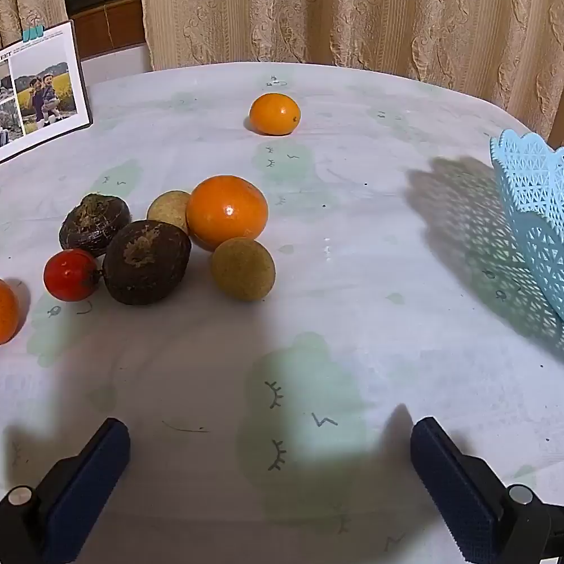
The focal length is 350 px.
Query: If the hand sits mid-frame, which side of it, right or left, has more room to spare because of the dark fruit seen at (146, 260)?
Result: Right.
Query: To make the centring error on the dark fruit seen at (146, 260) worse, should the camera be rotated right or left?
Result: Right.
